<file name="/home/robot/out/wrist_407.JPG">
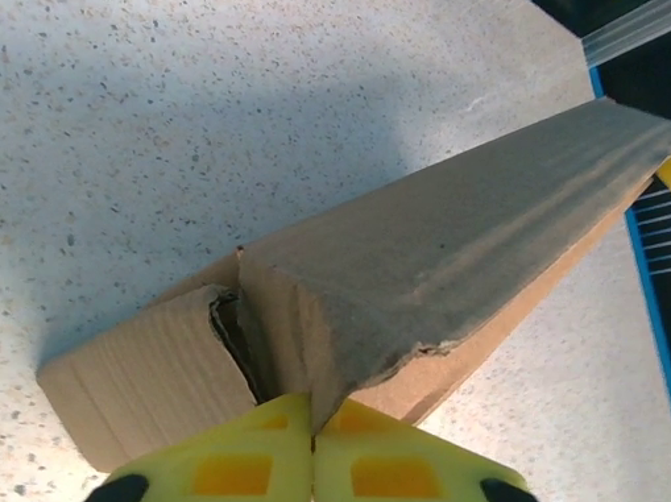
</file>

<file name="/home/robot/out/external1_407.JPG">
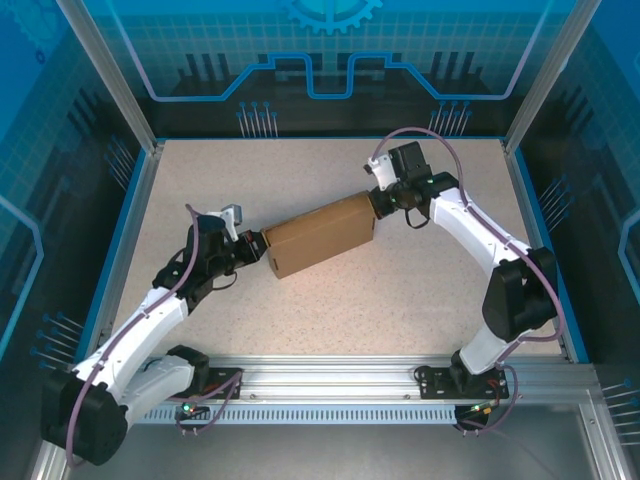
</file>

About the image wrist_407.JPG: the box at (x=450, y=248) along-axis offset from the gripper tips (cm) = 3.2
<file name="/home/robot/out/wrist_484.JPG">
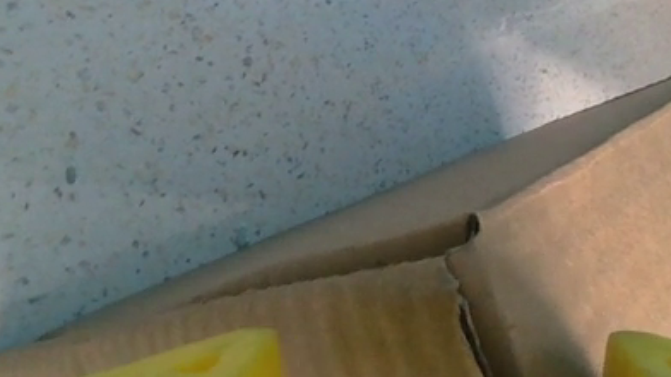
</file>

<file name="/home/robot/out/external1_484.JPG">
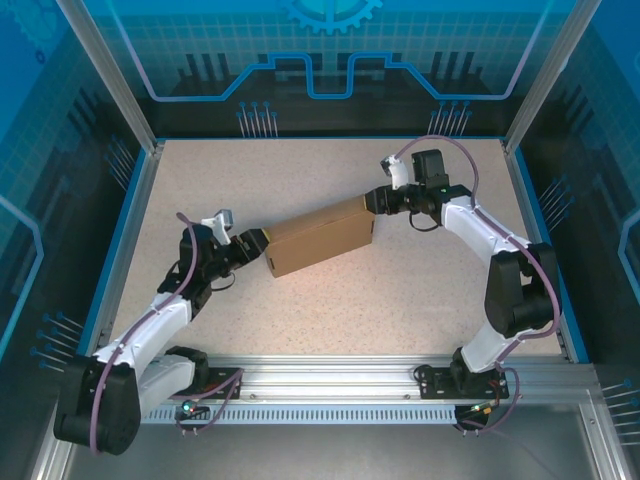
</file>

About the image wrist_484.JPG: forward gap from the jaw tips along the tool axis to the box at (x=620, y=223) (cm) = 4.3
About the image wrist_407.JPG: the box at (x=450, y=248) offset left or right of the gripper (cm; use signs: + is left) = -3.0
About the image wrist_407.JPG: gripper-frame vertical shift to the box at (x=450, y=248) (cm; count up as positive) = +1.9
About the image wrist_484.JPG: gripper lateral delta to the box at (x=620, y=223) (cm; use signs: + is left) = -3.6
